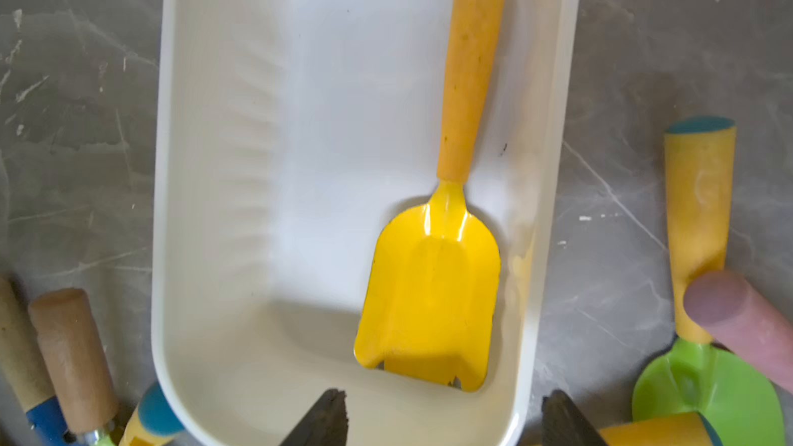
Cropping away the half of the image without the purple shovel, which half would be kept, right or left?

right

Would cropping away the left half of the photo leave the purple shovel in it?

yes

